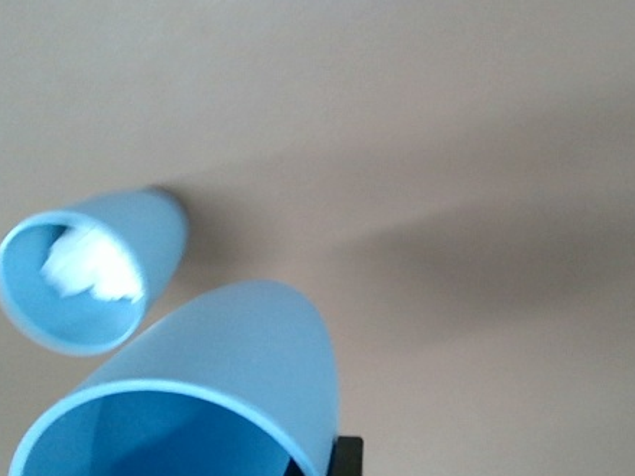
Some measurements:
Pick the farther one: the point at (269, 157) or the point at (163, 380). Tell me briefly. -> Farther: the point at (269, 157)
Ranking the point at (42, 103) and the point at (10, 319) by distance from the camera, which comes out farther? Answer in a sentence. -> It's the point at (10, 319).
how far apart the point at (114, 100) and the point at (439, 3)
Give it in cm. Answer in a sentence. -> That's roughly 21.2 centimeters.
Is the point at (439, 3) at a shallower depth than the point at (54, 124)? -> yes
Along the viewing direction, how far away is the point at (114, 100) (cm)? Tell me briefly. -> Close to 37.5 centimeters.
